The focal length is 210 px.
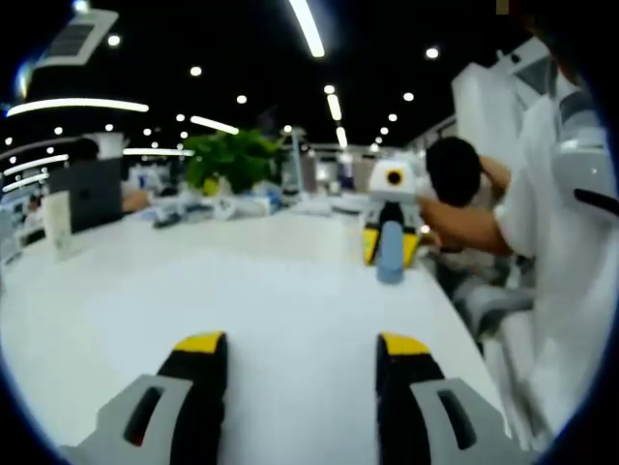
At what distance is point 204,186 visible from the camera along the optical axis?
559mm

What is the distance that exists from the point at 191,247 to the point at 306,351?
26.6 centimetres

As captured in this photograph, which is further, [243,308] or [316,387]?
[243,308]

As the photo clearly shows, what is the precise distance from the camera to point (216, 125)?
4.527m

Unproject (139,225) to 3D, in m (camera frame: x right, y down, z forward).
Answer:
(-0.492, -0.043, 0.455)

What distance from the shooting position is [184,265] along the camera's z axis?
0.748 feet

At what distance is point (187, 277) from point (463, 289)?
639 mm

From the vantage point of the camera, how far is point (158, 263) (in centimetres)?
22.5

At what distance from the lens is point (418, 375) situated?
63 mm

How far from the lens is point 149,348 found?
9.5 cm

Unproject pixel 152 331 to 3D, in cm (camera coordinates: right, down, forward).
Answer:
(-11.7, 6.9, 11.1)

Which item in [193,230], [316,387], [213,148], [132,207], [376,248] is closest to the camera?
[316,387]

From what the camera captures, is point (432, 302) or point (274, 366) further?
point (432, 302)

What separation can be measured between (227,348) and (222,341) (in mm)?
18

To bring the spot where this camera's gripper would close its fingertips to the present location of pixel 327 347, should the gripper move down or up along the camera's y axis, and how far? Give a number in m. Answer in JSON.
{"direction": "down", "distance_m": 0.020}

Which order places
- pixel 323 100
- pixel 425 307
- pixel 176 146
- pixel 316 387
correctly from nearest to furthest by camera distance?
1. pixel 316 387
2. pixel 425 307
3. pixel 323 100
4. pixel 176 146

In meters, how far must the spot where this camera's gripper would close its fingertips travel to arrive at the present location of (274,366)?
0.036

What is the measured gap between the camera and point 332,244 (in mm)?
330

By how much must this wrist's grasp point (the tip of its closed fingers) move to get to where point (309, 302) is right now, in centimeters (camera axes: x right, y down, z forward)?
(0.4, 0.4, 4.9)

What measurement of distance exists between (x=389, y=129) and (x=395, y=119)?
60.1 centimetres

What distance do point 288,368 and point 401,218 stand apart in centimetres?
25.7

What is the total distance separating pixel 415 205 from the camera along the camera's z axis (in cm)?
29.2

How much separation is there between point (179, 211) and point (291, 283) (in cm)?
45.6

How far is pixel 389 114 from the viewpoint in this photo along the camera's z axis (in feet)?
13.457

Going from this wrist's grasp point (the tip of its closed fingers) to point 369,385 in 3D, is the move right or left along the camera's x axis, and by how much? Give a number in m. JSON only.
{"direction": "right", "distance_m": 0.037}

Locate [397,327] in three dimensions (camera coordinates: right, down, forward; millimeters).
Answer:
(69, 67, 136)

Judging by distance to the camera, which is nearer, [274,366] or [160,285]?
[274,366]
